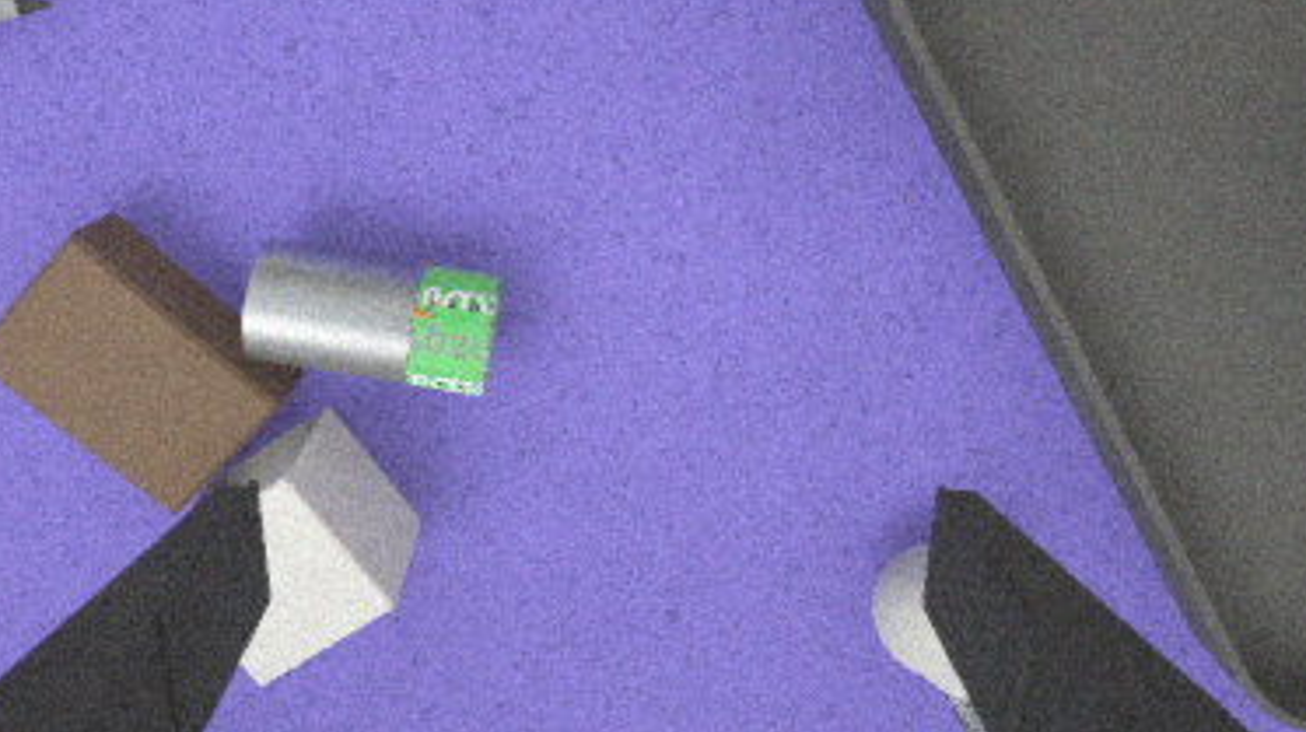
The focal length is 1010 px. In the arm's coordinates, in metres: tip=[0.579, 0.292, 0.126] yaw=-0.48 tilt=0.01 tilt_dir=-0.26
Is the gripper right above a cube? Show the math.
Cube: pixel (323, 541)
Where the gripper would land: (589, 286)
Error right in the picture ~ -0.055 m
Error up in the picture ~ -0.043 m
Picture right, in the arm's axes = (cos(yaw), sin(yaw)) = (cos(-0.48), sin(-0.48)) = (0.887, -0.462)
Picture up, in the arm's axes = (-sin(yaw), cos(yaw)) = (0.462, 0.887)
Move = error right * picture right + error up * picture up = -0.055 * (0.887, -0.462) + (-0.043) * (0.462, 0.887) = (-0.069, -0.013) m
Goal = tip + move = (0.579, 0.292) + (-0.069, -0.013) = (0.510, 0.279) m
Length of the move = sqrt((-0.069)**2 + (-0.013)**2) = 0.070 m
Lined up (within 0.02 m)? 0.070 >= 0.02, so no
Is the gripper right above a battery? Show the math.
Battery: pixel (369, 316)
Where the gripper would land: (589, 286)
Error right in the picture ~ -0.045 m
Error up in the picture ~ 0.002 m
Picture right, in the arm's axes = (cos(yaw), sin(yaw)) = (cos(-0.48), sin(-0.48)) = (0.887, -0.462)
Picture up, in the arm's axes = (-sin(yaw), cos(yaw)) = (0.462, 0.887)
Move = error right * picture right + error up * picture up = -0.045 * (0.887, -0.462) + 0.002 * (0.462, 0.887) = (-0.039, 0.023) m
Goal = tip + move = (0.579, 0.292) + (-0.039, 0.023) = (0.540, 0.315) m
Length of the move = sqrt((-0.039)**2 + 0.023**2) = 0.045 m
Lined up (within 0.02 m)? 0.045 >= 0.02, so no
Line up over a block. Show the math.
Block: pixel (134, 362)
Where the gripper would land: (589, 286)
Error right in the picture ~ -0.095 m
Error up in the picture ~ -0.010 m
Picture right, in the arm's axes = (cos(yaw), sin(yaw)) = (cos(-0.48), sin(-0.48)) = (0.887, -0.462)
Picture up, in the arm's axes = (-sin(yaw), cos(yaw)) = (0.462, 0.887)
Move = error right * picture right + error up * picture up = -0.095 * (0.887, -0.462) + (-0.010) * (0.462, 0.887) = (-0.089, 0.035) m
Goal = tip + move = (0.579, 0.292) + (-0.089, 0.035) = (0.490, 0.327) m
Length of the move = sqrt((-0.089)**2 + 0.035**2) = 0.096 m
Lined up already (within 0.02 m)? 0.096 >= 0.02, so no
